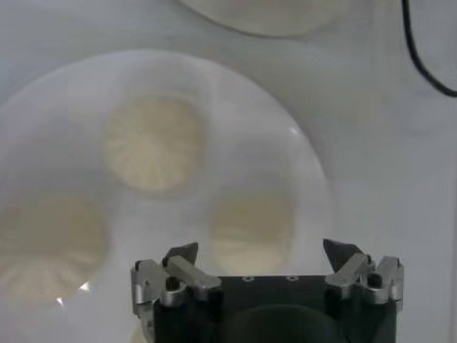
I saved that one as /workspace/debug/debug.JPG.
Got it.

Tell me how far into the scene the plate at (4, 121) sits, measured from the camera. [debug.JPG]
Roughly 238 mm
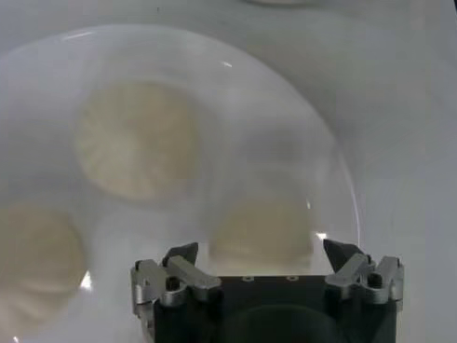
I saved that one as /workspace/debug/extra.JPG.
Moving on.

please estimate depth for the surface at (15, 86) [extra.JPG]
Roughly 200 mm
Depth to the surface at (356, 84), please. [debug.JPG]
Roughly 352 mm
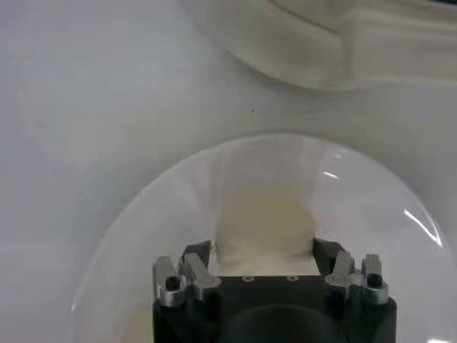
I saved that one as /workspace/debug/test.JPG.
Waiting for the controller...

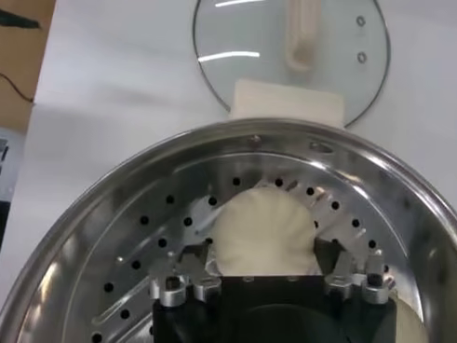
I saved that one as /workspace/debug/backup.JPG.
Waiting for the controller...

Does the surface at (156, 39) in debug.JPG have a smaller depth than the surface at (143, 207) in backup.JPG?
No
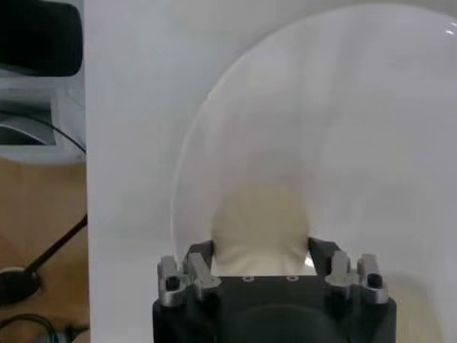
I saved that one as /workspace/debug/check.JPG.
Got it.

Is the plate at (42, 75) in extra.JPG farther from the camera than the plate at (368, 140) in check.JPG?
No
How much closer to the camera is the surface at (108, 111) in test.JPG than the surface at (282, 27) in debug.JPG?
58 mm
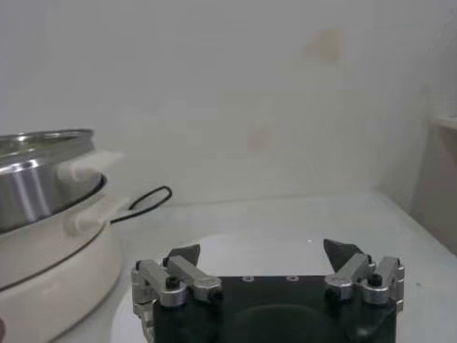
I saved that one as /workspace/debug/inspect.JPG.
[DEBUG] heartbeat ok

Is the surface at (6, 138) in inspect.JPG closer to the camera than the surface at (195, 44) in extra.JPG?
No
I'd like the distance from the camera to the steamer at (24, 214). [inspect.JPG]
Roughly 329 mm
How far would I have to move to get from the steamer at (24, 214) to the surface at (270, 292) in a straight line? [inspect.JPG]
Roughly 294 mm
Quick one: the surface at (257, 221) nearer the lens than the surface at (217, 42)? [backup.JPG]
Yes
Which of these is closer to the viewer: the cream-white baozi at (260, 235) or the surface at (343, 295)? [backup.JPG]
The surface at (343, 295)
